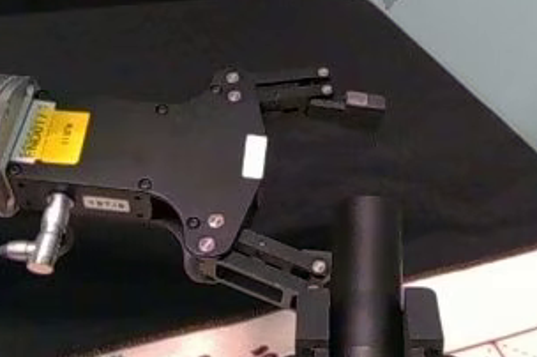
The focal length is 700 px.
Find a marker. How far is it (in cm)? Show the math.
Pixel: (368, 283)
Edges: (331, 324), (403, 324)
Apparent span = 403 − 331 = 72 px
Actual span ≈ 1.7 cm
Depth = focal length × actual span ÷ apparent span = 700 × 1.7 ÷ 72 = 16.5 cm
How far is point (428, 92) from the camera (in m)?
0.577
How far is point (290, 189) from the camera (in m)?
0.460
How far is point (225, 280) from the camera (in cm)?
26.4
